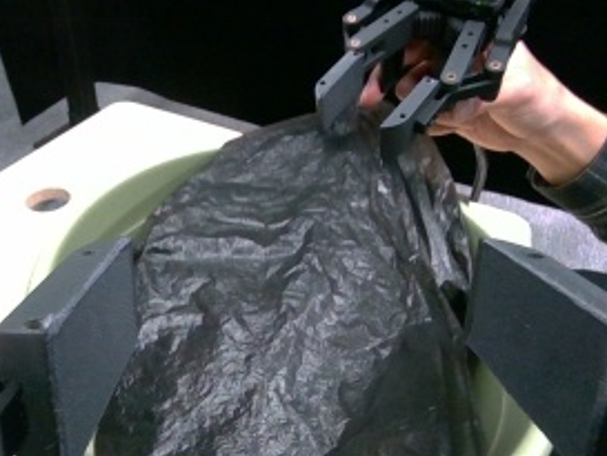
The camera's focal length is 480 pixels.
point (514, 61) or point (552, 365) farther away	point (514, 61)
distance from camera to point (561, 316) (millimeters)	79
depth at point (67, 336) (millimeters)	66
